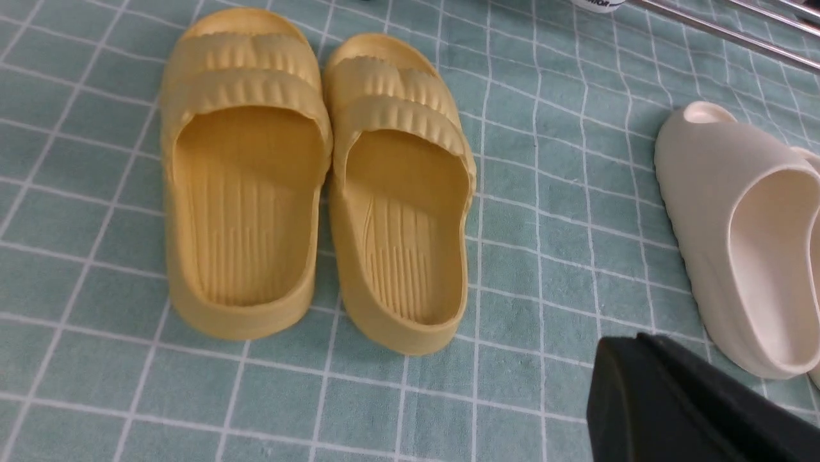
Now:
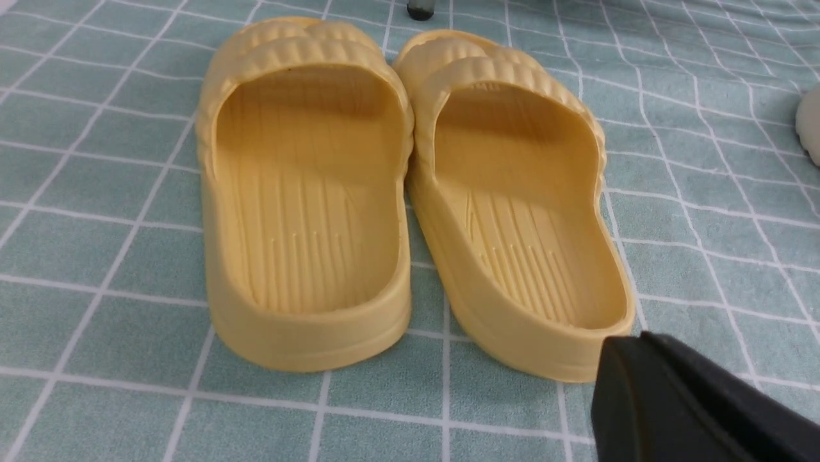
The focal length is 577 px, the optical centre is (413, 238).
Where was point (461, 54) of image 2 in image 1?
[379, 86]
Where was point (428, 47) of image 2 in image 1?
[355, 66]
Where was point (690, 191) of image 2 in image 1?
[547, 200]
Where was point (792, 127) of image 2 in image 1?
[653, 141]
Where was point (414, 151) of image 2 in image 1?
[330, 168]
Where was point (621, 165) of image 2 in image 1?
[500, 172]
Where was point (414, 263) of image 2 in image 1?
[321, 253]
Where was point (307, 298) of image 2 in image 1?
[238, 284]
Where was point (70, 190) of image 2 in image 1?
[59, 170]
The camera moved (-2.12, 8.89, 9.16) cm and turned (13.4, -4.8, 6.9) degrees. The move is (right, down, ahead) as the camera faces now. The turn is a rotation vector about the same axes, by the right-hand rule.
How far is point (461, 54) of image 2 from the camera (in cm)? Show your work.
Same point in image 1: (379, 86)
Lens distortion: small
Corrected for the turn = (379, 86) rotated by (-13.4, 4.8, -6.9) degrees = (418, 226)
Parallax in y = 226 - 54 = 172 px
Pixels from centre = 226 - 238 = -12 px
Depth = (focal length * move down - pixels from centre * move ahead) / parallax = (577 * 8.89 - (-12) * 9.16) / 172 = (5129.53 - (-109.92)) / 172 = 5239.45 / 172 = 30.5 cm
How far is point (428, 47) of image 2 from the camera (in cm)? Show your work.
Same point in image 1: (355, 66)
Lens distortion: small
Corrected for the turn = (355, 66) rotated by (-13.4, 4.8, -6.9) degrees = (394, 211)
Parallax in y = 211 - 47 = 164 px
Pixels from centre = 211 - 238 = -27 px
Depth = (focal length * move down - pixels from centre * move ahead) / parallax = (577 * 8.89 - (-27) * 9.16) / 164 = (5129.53 - (-247.32)) / 164 = 5376.85 / 164 = 32.8 cm
